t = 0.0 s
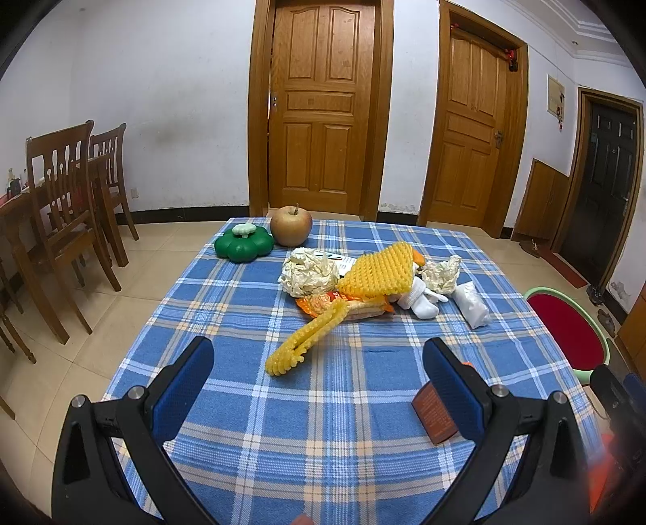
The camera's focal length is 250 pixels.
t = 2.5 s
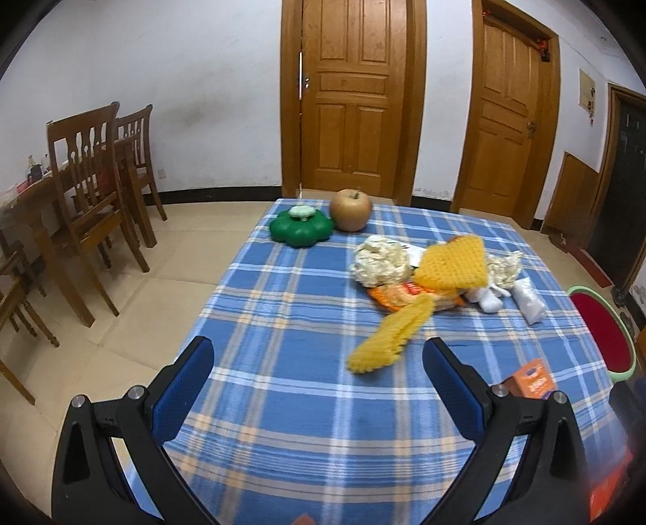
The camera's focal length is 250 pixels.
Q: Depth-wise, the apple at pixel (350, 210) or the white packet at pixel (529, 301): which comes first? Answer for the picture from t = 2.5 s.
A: the white packet
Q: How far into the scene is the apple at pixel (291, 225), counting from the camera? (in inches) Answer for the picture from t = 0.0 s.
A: 15.1in
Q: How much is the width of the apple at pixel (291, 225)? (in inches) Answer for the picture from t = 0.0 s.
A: 2.7in
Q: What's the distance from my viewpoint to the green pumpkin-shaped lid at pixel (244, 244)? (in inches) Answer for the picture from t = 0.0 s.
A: 14.2in
